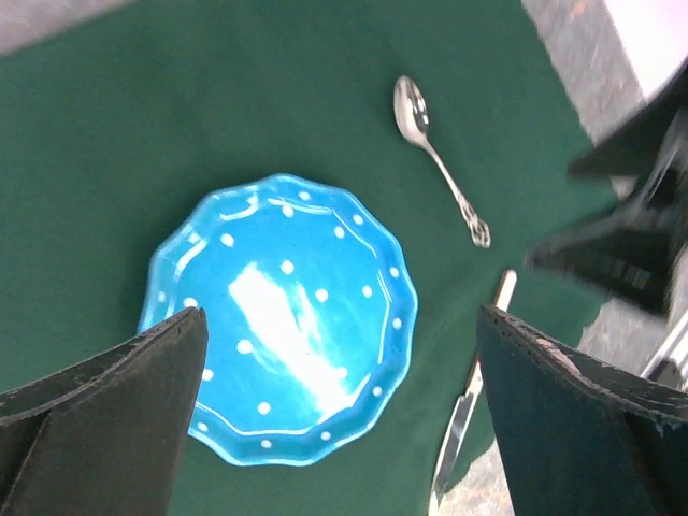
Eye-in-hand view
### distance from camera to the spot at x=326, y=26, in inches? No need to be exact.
About 14 in.

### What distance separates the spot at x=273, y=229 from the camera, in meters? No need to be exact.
About 0.33 m.

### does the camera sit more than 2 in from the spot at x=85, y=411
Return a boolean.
True

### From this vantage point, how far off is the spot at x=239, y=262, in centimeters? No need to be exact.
About 32 cm.

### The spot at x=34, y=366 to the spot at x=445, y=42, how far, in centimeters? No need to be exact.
About 40 cm.

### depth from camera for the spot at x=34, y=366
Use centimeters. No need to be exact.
About 27 cm.

